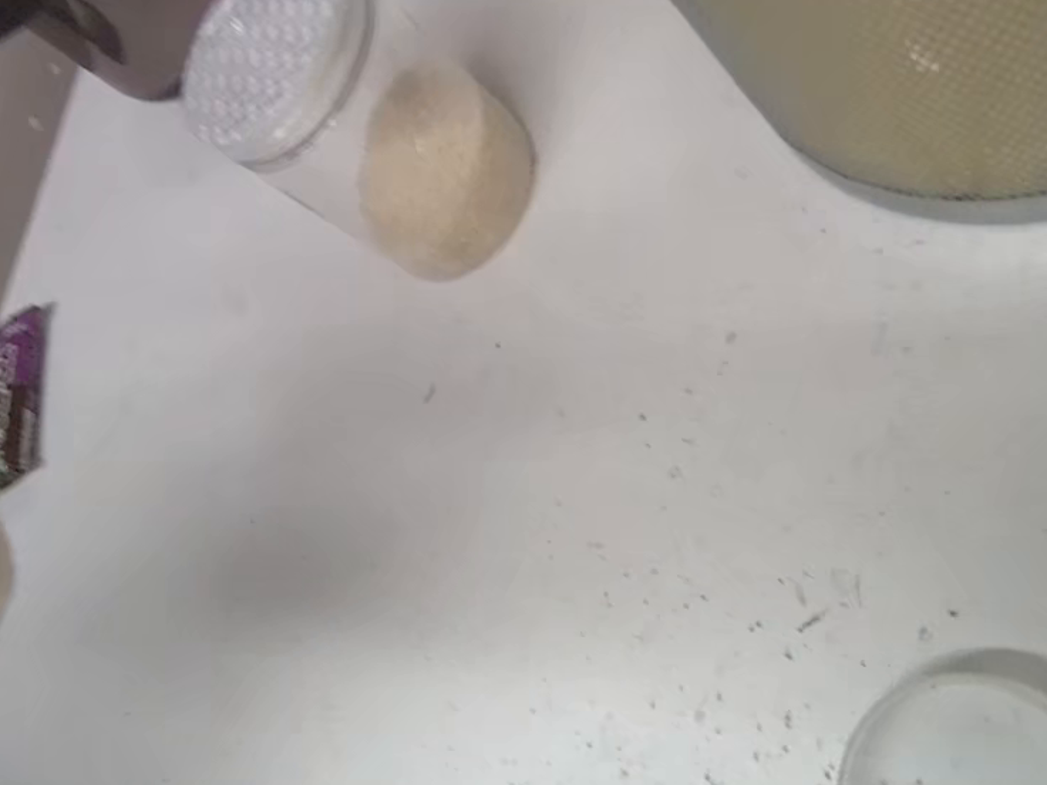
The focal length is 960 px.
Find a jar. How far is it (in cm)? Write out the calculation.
Position in the image: (325, 93)
Edges: (286, 193), (430, 44)
Size in the image = √((430 - 286)² + (193 - 44)²) = 207 px
Real size ≈ 7.7 cm
Distance = focal length · real size / size in the image = 960 · 7.7 / 207 = 35.7 cm
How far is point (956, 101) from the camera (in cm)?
24.4
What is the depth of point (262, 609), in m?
0.431
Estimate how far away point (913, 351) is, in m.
0.299
